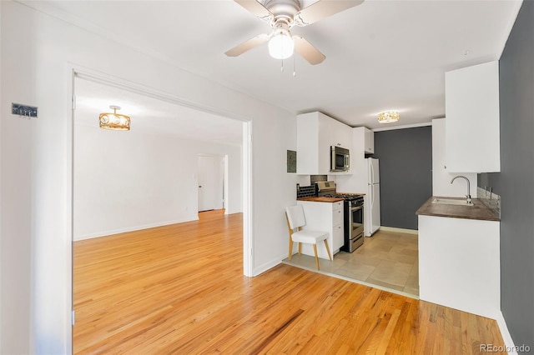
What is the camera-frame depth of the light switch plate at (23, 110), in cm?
150.1
